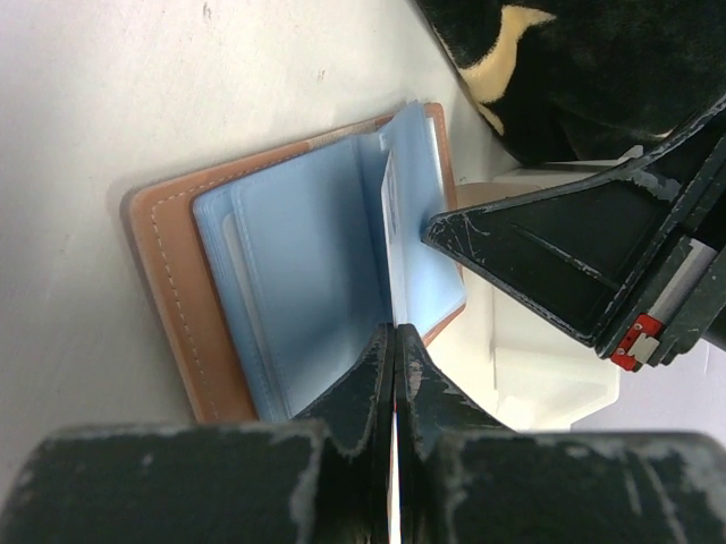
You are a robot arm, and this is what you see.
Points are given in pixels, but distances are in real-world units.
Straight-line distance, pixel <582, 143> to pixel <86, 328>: 34.5 cm.
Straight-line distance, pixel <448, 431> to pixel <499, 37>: 20.9 cm.
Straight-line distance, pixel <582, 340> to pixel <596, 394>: 13.5 cm.
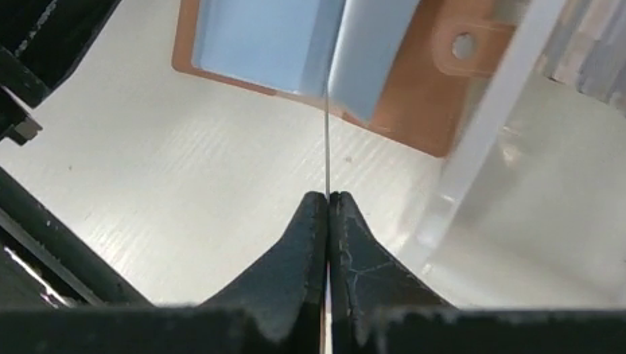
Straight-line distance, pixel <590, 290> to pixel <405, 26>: 16.8 cm.
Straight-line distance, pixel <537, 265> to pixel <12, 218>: 31.1 cm.
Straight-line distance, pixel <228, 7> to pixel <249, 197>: 10.3 cm.
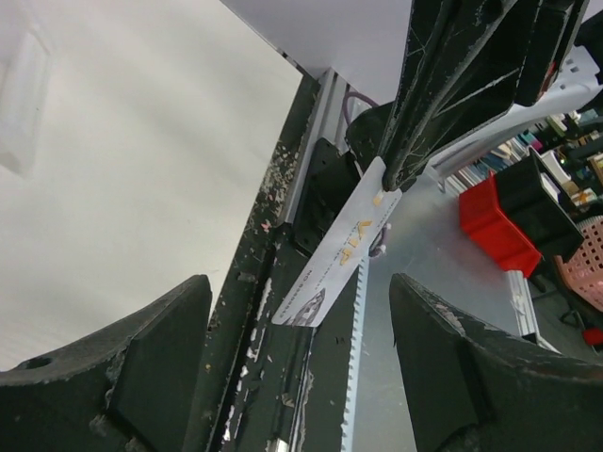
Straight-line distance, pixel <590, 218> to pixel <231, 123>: 101.7 cm.
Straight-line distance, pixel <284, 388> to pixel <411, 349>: 26.2 cm.
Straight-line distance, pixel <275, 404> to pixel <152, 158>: 24.3 cm.
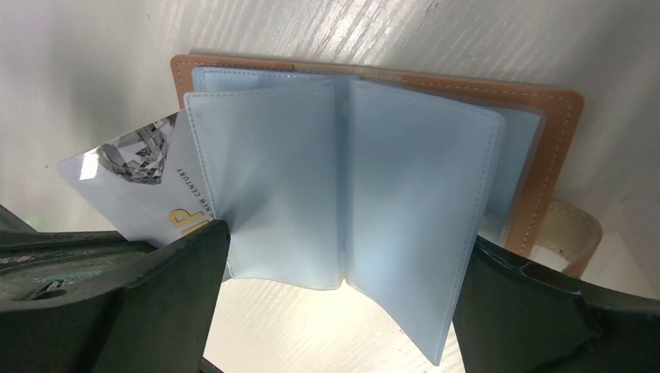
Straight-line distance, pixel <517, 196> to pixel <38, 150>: 27.5 cm.
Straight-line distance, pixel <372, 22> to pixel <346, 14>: 1.0 cm.
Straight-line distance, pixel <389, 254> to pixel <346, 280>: 3.8 cm.
